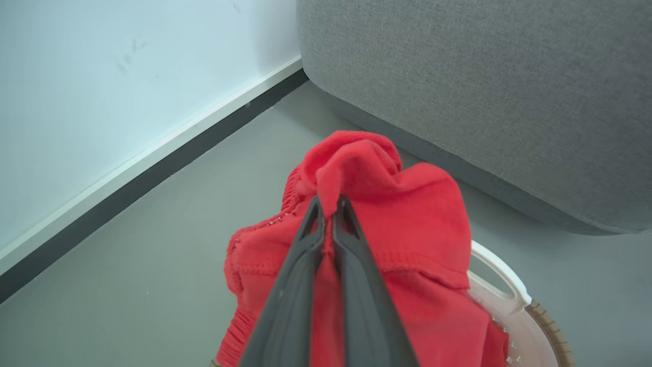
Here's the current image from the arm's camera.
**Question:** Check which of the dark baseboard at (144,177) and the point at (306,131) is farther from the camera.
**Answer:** point at (306,131)

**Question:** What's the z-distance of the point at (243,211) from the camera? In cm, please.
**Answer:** 41.0

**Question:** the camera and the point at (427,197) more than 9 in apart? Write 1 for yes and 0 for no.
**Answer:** 0

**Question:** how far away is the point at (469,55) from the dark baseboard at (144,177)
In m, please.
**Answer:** 0.500

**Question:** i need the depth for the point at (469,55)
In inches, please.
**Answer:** 9.7

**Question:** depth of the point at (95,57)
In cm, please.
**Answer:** 28.6

